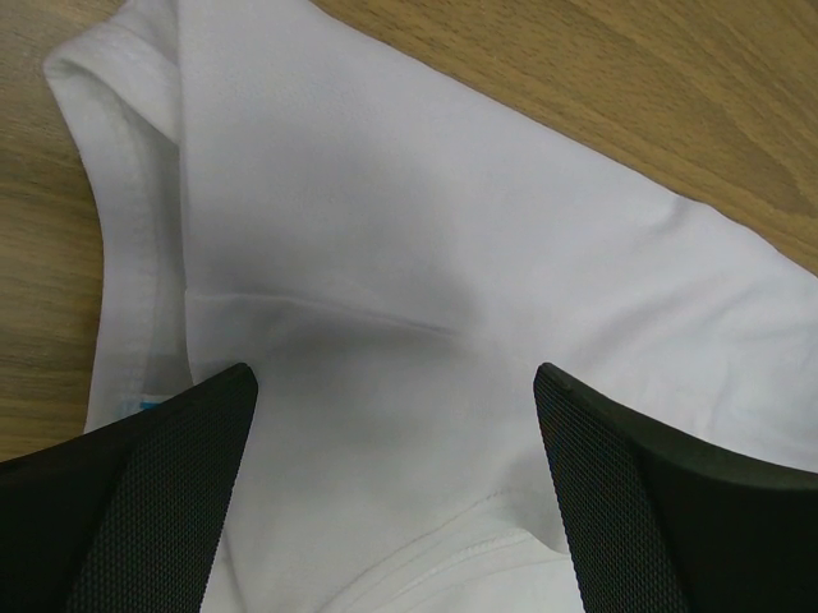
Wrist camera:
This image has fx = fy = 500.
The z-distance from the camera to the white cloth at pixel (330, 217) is one hundred forty-three millimetres.
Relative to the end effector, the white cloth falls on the left.
